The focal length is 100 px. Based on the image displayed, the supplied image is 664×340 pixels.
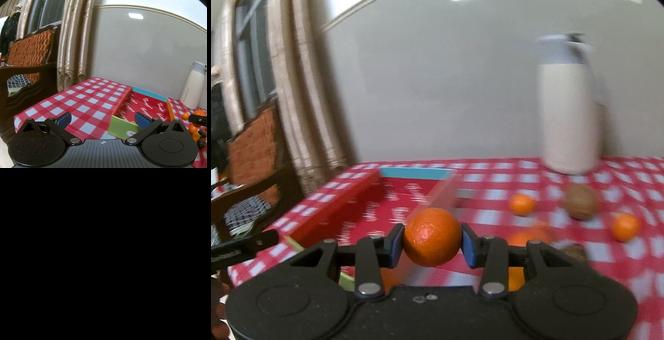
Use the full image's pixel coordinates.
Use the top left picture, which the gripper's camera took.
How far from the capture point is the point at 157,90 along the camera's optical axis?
537 millimetres

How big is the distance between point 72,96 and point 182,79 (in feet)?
2.033

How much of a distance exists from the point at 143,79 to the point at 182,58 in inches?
11.79

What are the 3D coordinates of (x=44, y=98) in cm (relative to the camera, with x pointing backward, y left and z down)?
(-62.1, 44.1, 6.5)

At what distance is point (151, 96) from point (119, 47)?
1.213ft

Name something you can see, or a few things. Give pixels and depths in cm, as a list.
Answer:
- dark wooden chair (28, 67): 42.7 cm
- red-and-white checked table (82, 98): 34.8 cm

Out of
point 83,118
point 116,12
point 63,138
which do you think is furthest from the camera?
point 116,12

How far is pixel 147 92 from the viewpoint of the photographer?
1.178ft

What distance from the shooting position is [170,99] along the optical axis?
44.5 centimetres

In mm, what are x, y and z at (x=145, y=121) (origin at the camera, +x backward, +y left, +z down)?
(-104, -51, 39)

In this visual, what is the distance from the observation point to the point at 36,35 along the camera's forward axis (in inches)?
26.55

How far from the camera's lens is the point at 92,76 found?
70.1 centimetres

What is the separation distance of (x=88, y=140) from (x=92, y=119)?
0.653 ft

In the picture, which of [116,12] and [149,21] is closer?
[149,21]

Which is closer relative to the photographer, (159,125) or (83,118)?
(159,125)

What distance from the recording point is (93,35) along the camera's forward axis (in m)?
0.599

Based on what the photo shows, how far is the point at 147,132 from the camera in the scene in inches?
2.71

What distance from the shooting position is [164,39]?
16.99 inches
